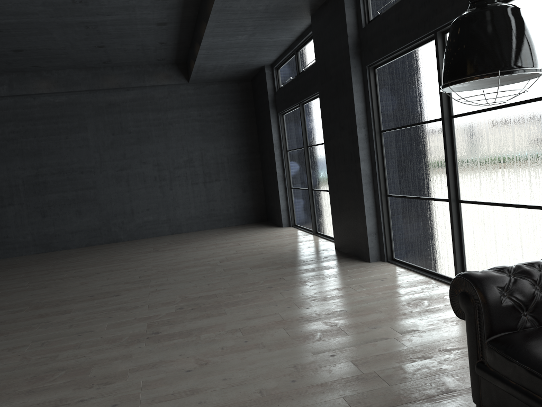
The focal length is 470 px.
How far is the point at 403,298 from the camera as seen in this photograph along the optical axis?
4.83 meters

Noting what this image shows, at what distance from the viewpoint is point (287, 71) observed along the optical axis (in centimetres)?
1019

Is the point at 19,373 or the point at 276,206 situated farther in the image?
the point at 276,206

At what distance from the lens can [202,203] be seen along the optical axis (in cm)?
1234

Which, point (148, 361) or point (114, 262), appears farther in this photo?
point (114, 262)

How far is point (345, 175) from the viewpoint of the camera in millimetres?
7012

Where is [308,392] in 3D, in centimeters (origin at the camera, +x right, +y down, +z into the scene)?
(25, 127, 308)

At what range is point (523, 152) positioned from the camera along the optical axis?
3.94m

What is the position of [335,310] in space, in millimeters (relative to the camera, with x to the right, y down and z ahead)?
(646, 1115, 4674)

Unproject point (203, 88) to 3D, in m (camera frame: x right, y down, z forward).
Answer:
(-1.76, -2.86, 12.22)

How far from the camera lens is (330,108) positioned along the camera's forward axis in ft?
23.9

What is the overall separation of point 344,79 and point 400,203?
1.94 m

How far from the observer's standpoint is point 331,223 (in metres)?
8.68

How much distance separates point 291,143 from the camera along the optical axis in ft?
34.7

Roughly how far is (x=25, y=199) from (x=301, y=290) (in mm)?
8620

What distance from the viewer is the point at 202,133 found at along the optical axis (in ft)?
40.2

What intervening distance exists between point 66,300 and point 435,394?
5.17 meters

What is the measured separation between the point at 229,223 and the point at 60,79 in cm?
543

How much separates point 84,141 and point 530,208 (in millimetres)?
10343

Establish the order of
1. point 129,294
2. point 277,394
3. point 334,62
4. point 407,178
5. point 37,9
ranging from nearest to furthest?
point 277,394
point 407,178
point 129,294
point 334,62
point 37,9

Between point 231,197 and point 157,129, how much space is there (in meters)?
2.58

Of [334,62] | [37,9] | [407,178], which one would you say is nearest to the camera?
[407,178]

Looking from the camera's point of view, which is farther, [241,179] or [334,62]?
[241,179]
